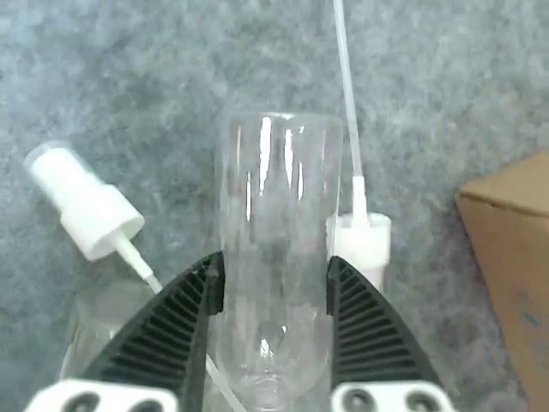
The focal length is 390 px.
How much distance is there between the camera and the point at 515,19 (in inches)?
6.15

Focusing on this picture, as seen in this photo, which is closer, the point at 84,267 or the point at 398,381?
the point at 398,381

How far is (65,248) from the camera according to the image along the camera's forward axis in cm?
15.6

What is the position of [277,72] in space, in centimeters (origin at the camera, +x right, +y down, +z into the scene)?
(-0.2, -5.3, 15.2)

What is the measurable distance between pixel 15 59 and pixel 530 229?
188mm

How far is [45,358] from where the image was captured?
16.2 cm

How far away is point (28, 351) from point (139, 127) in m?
0.105

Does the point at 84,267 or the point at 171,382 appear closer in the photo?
the point at 171,382

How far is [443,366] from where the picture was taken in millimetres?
180

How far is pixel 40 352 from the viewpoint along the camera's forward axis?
162 mm

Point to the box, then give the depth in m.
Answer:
(510, 258), 0.139 m

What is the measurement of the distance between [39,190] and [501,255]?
0.584 ft

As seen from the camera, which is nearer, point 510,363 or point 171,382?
point 171,382

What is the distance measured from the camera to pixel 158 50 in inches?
5.79

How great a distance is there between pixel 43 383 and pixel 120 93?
0.126 meters

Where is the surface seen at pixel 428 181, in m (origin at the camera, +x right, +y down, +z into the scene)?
(0.062, -0.011, 0.164)

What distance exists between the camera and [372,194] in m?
0.163

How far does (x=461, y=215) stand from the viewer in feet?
0.547
